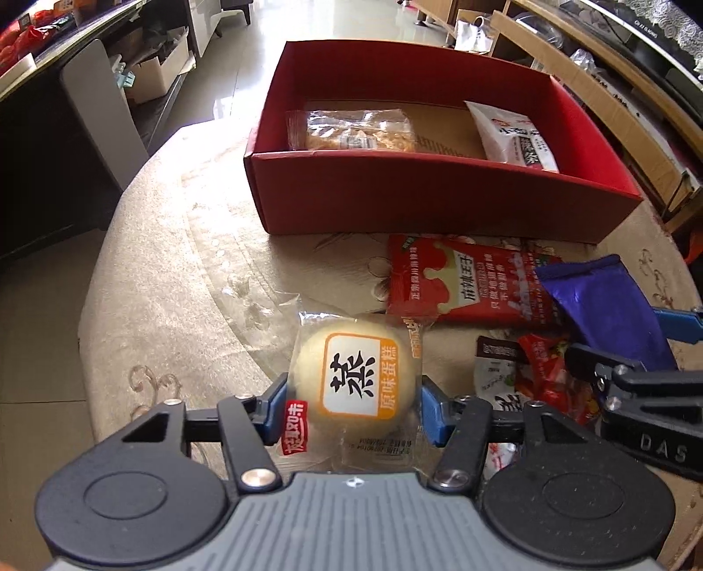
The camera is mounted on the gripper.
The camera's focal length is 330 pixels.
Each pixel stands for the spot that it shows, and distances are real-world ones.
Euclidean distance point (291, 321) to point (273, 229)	0.06 m.
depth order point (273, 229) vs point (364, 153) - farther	Point (273, 229).
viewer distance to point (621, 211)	0.18 m.
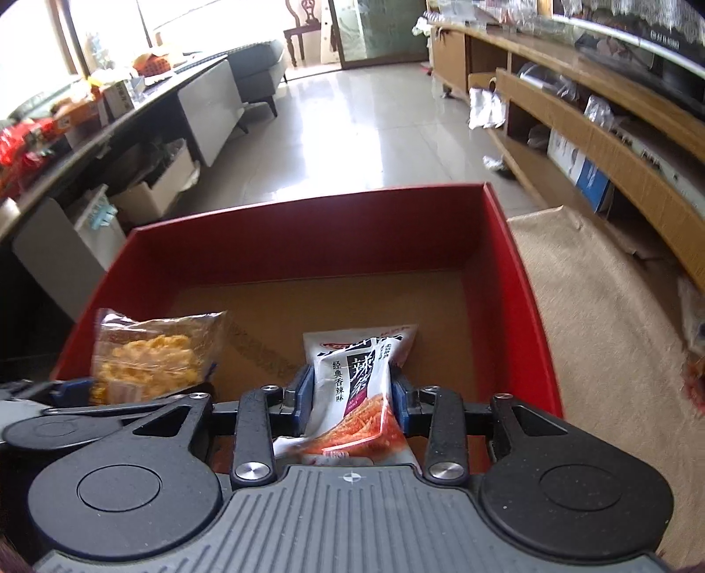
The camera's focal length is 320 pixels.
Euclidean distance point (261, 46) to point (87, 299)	1.34 m.
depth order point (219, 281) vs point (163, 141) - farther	Point (163, 141).
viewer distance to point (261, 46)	1.12 m.
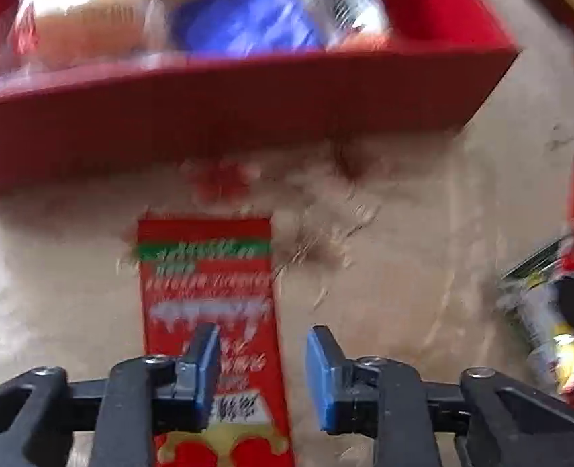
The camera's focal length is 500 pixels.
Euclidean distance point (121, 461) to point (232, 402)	0.13 m.
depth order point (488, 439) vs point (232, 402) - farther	Point (232, 402).
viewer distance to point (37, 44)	0.18 m.
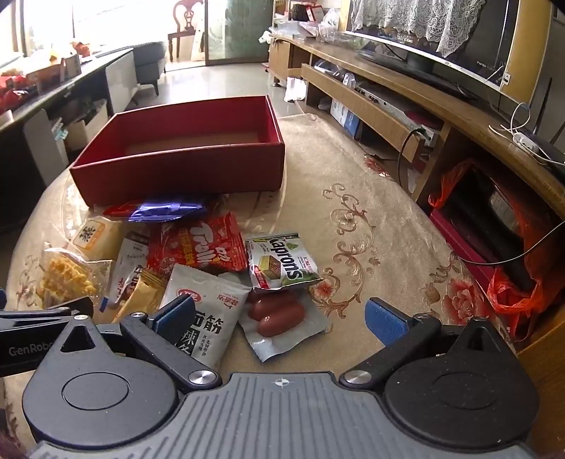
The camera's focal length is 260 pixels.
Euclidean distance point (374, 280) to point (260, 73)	2.18 m.
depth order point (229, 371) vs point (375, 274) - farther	Point (375, 274).
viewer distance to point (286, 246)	0.25 m.
